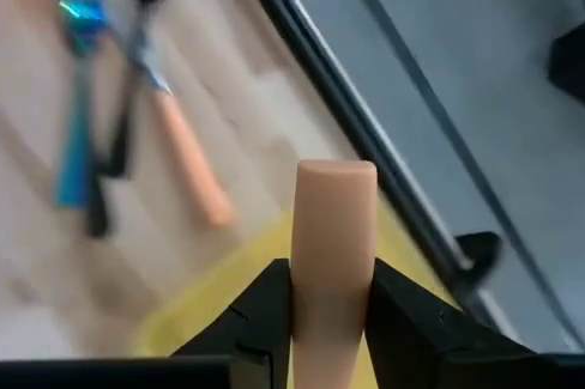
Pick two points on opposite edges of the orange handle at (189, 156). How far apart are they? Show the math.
Actual size ≈ 11.6 cm
Endpoints: (155, 92), (225, 224)
Size in the image = √((225 − 155)² + (224 − 92)²) = 149 px
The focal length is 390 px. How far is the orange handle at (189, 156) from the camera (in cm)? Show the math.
Distance from the camera = focal length × actual size / size in the image = 390 × 11.6 / 149 = 30.4 cm
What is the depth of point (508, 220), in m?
1.700
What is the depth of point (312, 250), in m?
0.090
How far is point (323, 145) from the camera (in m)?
0.352
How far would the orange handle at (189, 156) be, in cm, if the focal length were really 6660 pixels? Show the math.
Distance from the camera = focal length × actual size / size in the image = 6660 × 11.6 / 149 = 518.5 cm
